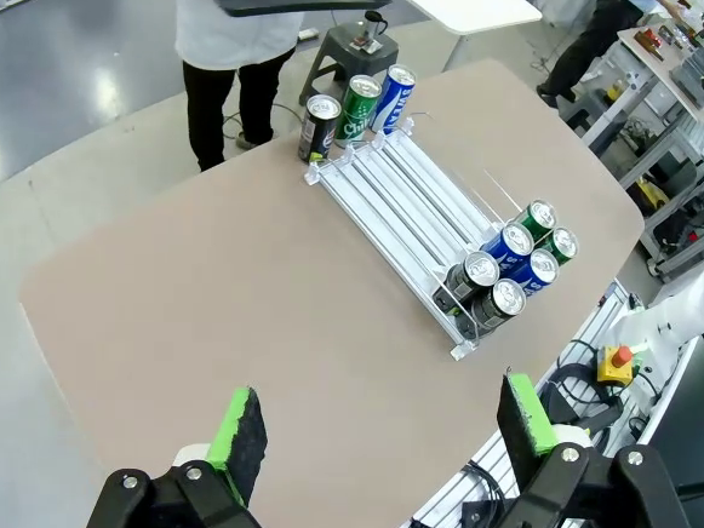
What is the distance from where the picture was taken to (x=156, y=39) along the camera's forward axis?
199.4cm

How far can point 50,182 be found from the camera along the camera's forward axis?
4.896 feet

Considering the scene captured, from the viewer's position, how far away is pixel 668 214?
1.86 metres

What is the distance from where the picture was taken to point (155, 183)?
5.312 feet

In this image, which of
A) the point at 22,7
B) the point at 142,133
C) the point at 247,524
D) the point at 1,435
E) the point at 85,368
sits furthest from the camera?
the point at 22,7

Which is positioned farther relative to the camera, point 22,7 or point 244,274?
point 22,7

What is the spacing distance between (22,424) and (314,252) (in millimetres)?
1264

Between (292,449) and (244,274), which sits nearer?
(292,449)

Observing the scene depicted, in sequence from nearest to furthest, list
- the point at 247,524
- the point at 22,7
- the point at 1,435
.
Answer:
the point at 247,524 < the point at 1,435 < the point at 22,7

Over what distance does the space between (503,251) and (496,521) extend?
0.49 m

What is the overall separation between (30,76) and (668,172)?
11.957ft

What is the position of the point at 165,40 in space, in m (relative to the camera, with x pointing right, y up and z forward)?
(-0.999, 1.205, 2.002)

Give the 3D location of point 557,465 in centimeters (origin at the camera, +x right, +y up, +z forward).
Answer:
(5.3, -5.1, 9.5)

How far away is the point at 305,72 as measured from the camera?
2135 millimetres

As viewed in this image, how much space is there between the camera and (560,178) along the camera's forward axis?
89.2 centimetres

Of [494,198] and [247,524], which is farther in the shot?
[494,198]

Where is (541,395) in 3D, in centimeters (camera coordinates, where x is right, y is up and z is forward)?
(38.2, -26.4, 80.3)

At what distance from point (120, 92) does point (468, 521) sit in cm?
213.3

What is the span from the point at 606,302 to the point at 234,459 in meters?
1.08

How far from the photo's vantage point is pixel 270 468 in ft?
1.67

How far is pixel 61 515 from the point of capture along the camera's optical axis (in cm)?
101.8

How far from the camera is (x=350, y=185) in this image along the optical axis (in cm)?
71.8

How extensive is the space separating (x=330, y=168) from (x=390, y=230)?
14.6cm
